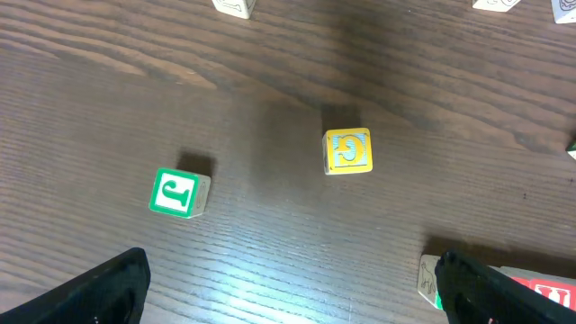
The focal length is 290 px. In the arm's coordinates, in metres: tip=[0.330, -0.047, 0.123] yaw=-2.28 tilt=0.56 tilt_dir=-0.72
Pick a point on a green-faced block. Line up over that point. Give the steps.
Green-faced block: at (181, 187)
Spot straight below the gripper: (287, 222)
Gap right in the image ≈ -0.073 m
Gap up in the image ≈ 0.027 m
Image right, in the arm's axes = (cos(yaw), sin(yaw)) = (cos(-2.28), sin(-2.28)) = (-0.651, -0.759)
Image up, in the arm's axes = (-sin(yaw), cos(yaw)) = (0.759, -0.651)
Move = gap right * image right + gap up * image up = -0.073 * (-0.651, -0.759) + 0.027 * (0.759, -0.651) = (0.068, 0.038) m
Target = tip + move = (0.330, -0.047) + (0.068, 0.038) = (0.398, -0.009) m
Distance to move = sqrt(0.068^2 + 0.038^2) = 0.078 m
Lined up before the move (within 0.02 m)? 0.078 >= 0.02, so no
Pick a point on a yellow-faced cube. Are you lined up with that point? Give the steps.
Yellow-faced cube: at (346, 147)
Spot straight below the gripper: (287, 222)
Gap right in the image ≈ 0.041 m
Gap up in the image ≈ 0.055 m
Image right, in the arm's axes = (cos(yaw), sin(yaw)) = (cos(-2.28), sin(-2.28)) = (-0.651, -0.759)
Image up, in the arm's axes = (-sin(yaw), cos(yaw)) = (0.759, -0.651)
Move = gap right * image right + gap up * image up = 0.041 * (-0.651, -0.759) + 0.055 * (0.759, -0.651) = (0.015, -0.067) m
Target = tip + move = (0.330, -0.047) + (0.015, -0.067) = (0.345, -0.114) m
Distance to move = sqrt(0.015^2 + (-0.067)^2) = 0.069 m
Lined up (within 0.02 m)? 0.069 >= 0.02, so no
